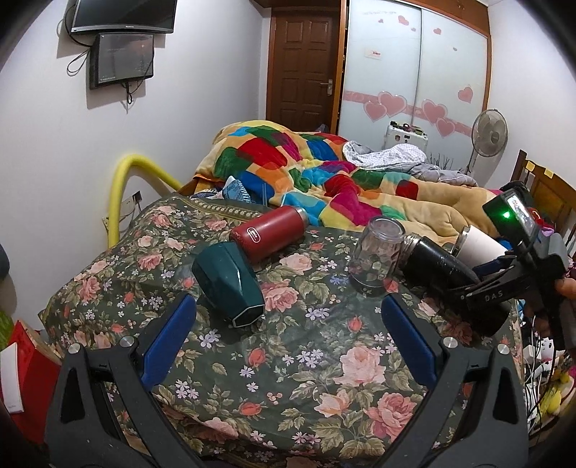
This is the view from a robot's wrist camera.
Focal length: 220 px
Checking: how far is point (x=421, y=311) from my camera right now? Report lengths in centimeters.
=> About 25.5 cm.
I need the actual distance from point (x=422, y=357) to point (x=421, y=311), not the on-screen one. Report lengths in centimeters.
=> I get 24.1 cm.
i need the depth for point (x=187, y=287)
Report lengths in centimeters.
=> Estimated at 30.2 cm.
Estimate the distance from the camera to point (x=422, y=357). Report lengths in centimeters.
=> Its depth is about 6.5 cm.
is point (x=327, y=193) more distant from the lens than point (x=300, y=231)
=> Yes.
If I'm looking through this camera, how far away is point (x=363, y=270)? Report lengths in centimeters.
=> 29.0 cm, roughly.
From this vantage point, how far off is point (x=178, y=280)? Report lengths in centimeters.
=> 31.9 cm, roughly.
